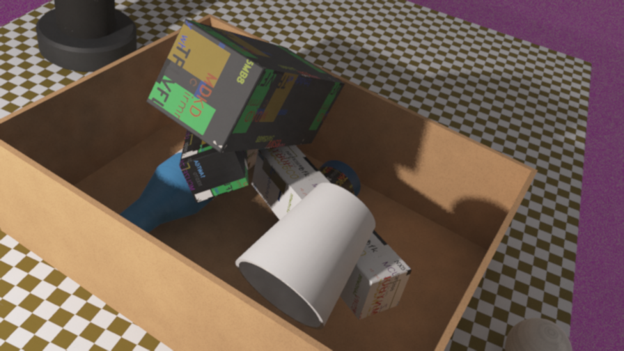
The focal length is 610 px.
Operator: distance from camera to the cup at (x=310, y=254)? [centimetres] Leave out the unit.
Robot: 42.8
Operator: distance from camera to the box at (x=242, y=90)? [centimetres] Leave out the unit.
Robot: 44.4
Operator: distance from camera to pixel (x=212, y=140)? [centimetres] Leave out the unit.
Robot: 45.6
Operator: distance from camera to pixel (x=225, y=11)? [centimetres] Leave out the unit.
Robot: 96.4
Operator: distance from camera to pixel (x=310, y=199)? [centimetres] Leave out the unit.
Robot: 46.3
